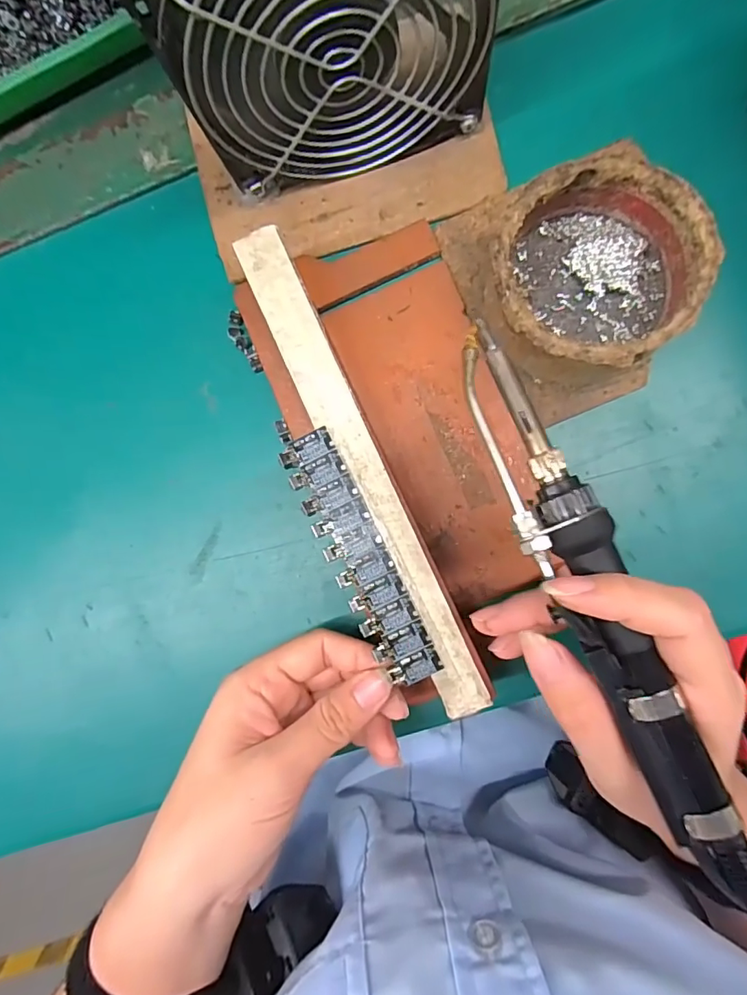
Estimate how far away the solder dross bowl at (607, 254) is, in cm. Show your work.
Edges: (490, 253), (723, 253)
True span ≈ 10.0 cm
Apparent span = 723 − 490 = 233 px
Focal length ≈ 510 px
Distance from the camera = focal length × true span ÷ apparent span = 510 × 10.0 ÷ 233 = 21.9 cm
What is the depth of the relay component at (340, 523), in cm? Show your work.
Edges: (313, 534), (366, 510)
True span ≈ 2.4 cm
Apparent span = √((366 − 313)² + (534 − 510)²) = 58 px
Distance from the camera = focal length × true span ÷ apparent span = 510 × 2.4 ÷ 58 = 21.1 cm
